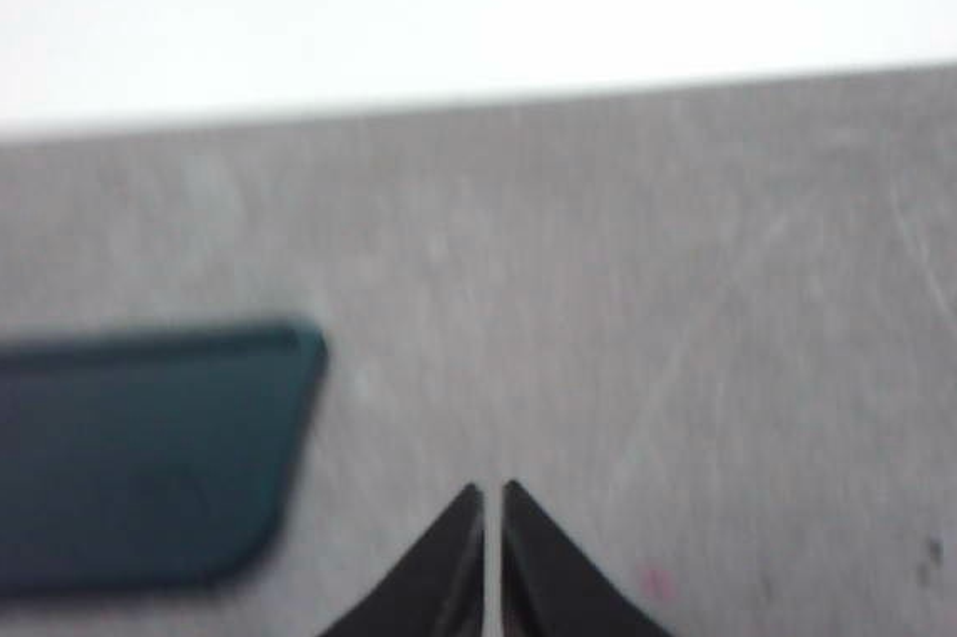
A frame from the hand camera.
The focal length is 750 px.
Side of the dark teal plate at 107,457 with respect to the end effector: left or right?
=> Left.
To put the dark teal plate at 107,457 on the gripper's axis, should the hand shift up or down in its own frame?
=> Down.
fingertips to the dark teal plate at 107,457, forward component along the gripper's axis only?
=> 0.18 m.
